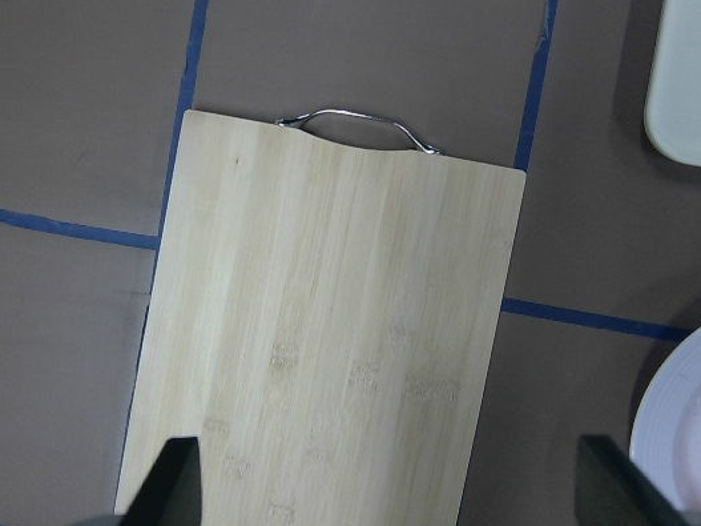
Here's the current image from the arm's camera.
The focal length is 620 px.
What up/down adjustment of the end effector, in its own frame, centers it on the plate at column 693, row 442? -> 4.5 inches down
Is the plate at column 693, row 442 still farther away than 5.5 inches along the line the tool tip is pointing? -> yes
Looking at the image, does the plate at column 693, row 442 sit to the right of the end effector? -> yes
